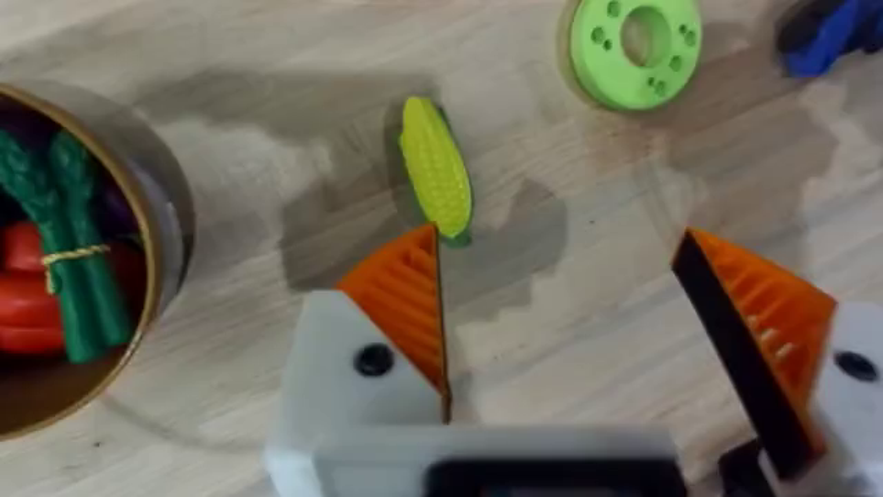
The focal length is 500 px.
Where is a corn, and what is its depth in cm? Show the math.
Pixel: (435, 169)
Endpoints: (412, 97), (462, 246)
Size in the image = √((462 − 412)² + (246 − 97)²) = 157 px
Actual size ≈ 9.7 cm
Depth = focal length × actual size ÷ size in the image = 500 × 9.7 ÷ 157 = 30.9 cm
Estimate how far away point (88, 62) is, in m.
0.283
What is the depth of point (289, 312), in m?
0.310
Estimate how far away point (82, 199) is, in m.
0.223
